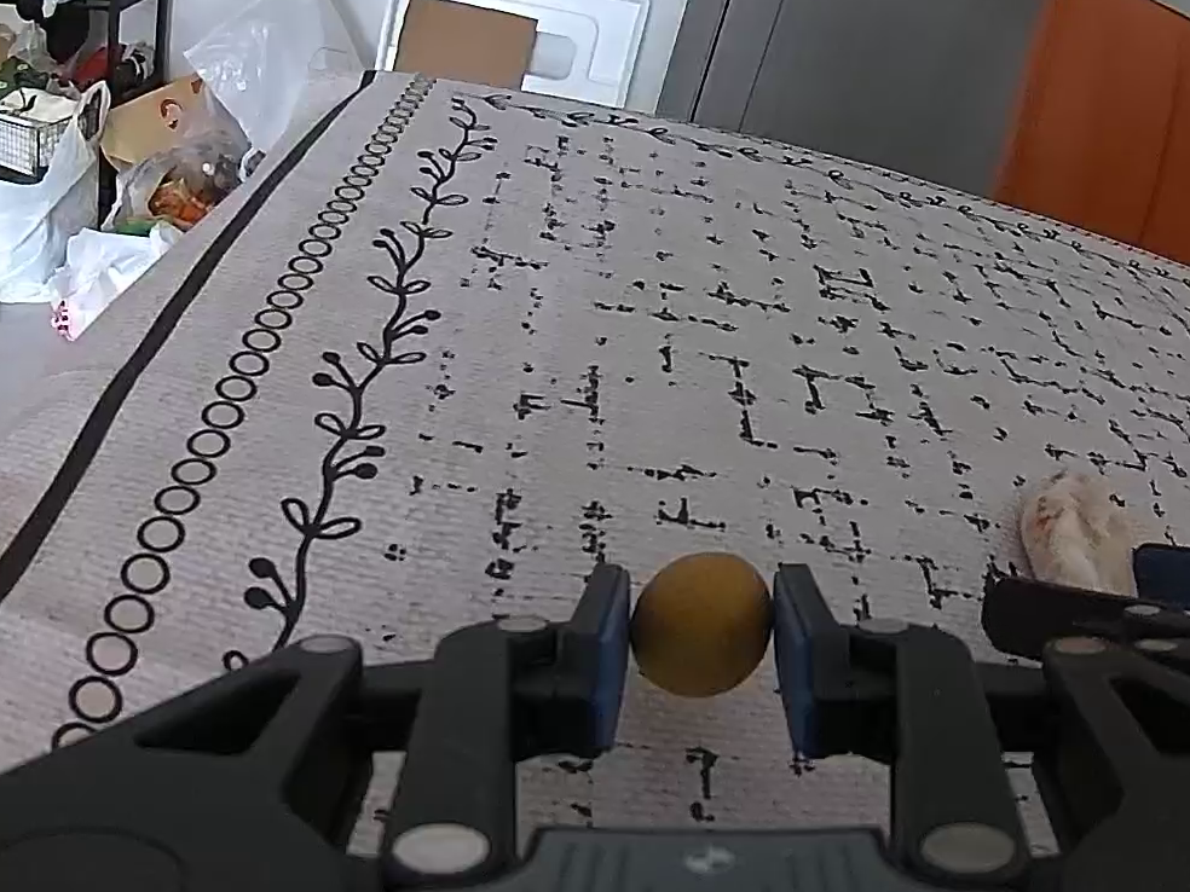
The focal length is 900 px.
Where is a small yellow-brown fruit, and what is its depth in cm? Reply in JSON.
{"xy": [704, 615], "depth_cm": 13.6}
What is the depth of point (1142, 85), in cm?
74.8
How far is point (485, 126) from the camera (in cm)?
39.4
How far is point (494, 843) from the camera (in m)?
0.060
